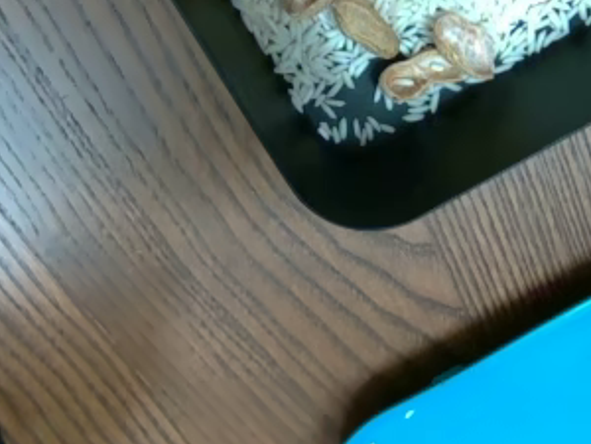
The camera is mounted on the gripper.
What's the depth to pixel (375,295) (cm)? 22.8 cm
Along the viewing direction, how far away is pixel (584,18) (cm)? 18.5 cm
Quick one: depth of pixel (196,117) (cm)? 19.6 cm
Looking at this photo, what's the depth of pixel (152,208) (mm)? 208 mm
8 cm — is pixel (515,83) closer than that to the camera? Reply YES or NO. NO
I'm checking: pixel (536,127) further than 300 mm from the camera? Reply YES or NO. NO
